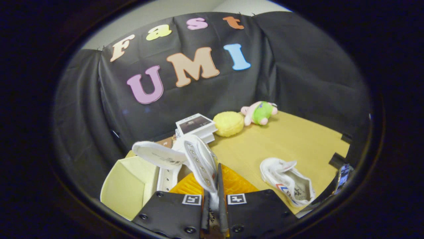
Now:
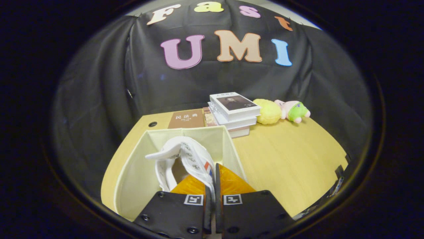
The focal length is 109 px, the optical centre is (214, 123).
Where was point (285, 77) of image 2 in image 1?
[248, 80]
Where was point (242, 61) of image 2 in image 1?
[200, 80]
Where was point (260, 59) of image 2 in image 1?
[217, 72]
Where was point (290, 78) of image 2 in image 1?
[253, 79]
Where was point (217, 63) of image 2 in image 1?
[178, 89]
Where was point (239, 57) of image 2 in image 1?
[196, 77]
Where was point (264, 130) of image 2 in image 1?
[228, 142]
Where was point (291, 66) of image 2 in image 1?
[251, 66]
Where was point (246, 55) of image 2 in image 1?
[202, 72]
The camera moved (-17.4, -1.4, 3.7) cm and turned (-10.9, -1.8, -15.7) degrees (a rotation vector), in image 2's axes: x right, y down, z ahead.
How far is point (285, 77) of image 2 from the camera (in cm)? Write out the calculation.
Match in image 1: (248, 80)
Lens distortion: too large to triangulate
Depth by eye ≈ 73.8 cm
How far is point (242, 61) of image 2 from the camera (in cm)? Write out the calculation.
Match in image 1: (200, 80)
Lens distortion: too large to triangulate
Depth by eye ≈ 68.1 cm
